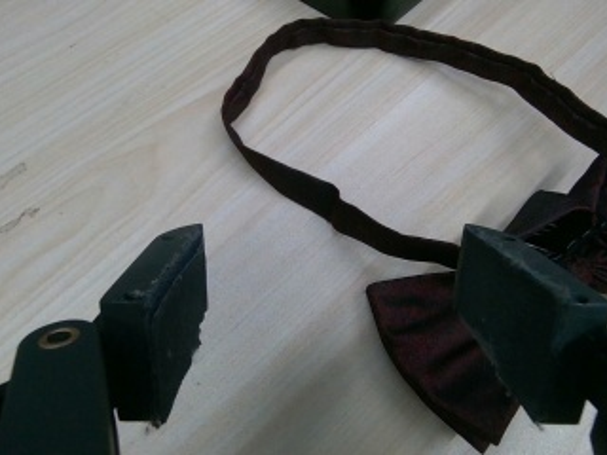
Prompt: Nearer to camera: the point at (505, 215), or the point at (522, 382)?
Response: The point at (522, 382)

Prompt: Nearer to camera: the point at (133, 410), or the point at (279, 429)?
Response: The point at (133, 410)

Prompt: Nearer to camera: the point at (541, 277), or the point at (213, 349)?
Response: The point at (541, 277)

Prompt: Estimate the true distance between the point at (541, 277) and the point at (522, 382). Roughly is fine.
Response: 2 centimetres

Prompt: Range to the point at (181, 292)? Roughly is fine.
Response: 8 centimetres

